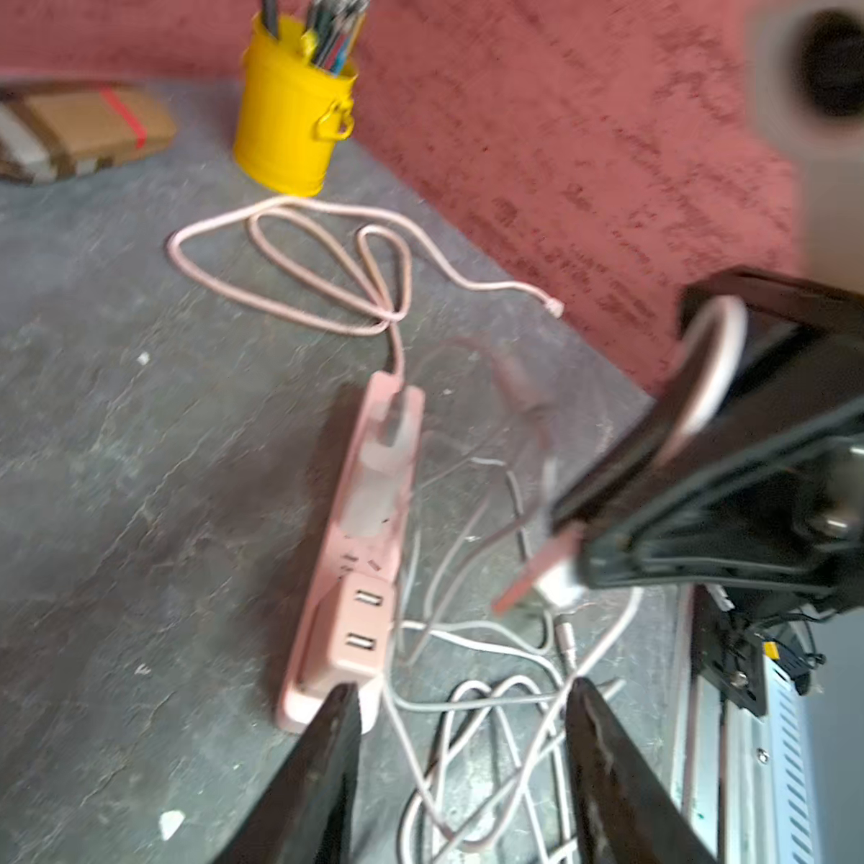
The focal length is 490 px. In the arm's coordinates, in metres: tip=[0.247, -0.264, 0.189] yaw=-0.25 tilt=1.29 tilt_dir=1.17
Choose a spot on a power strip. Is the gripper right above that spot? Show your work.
Power strip: pixel (350, 601)
Spot straight below the gripper: (268, 835)
Error right in the picture: about 0.001 m
Error up in the picture: about 0.067 m
Picture right, in the arm's axes = (cos(yaw), sin(yaw)) = (cos(-0.25), sin(-0.25)) = (0.969, -0.247)
Picture up, in the arm's axes = (-sin(yaw), cos(yaw)) = (0.247, 0.969)
Move = error right * picture right + error up * picture up = 0.001 * (0.969, -0.247) + 0.067 * (0.247, 0.969) = (0.018, 0.065) m
Goal = tip + move = (0.247, -0.264) + (0.018, 0.065) = (0.265, -0.199) m
Distance to move = sqrt(0.018^2 + 0.065^2) = 0.067 m
Lined up (within 0.02 m)? 0.067 >= 0.02, so no
